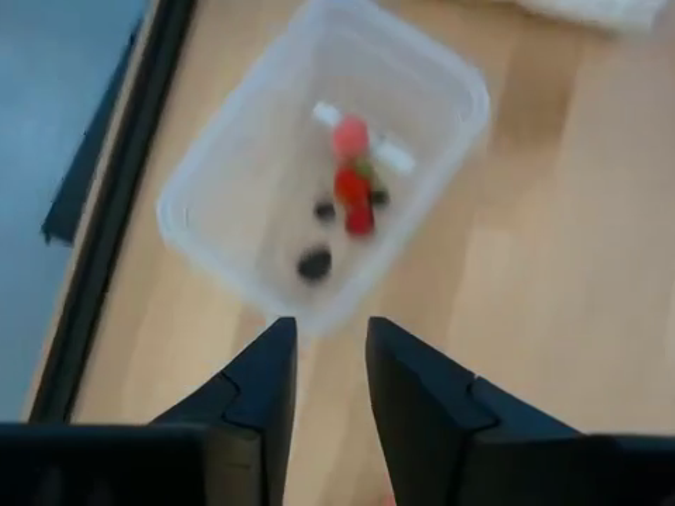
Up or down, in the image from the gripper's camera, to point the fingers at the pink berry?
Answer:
up
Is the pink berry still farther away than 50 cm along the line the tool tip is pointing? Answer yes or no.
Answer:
no
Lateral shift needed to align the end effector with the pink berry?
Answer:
right: 2.8 cm
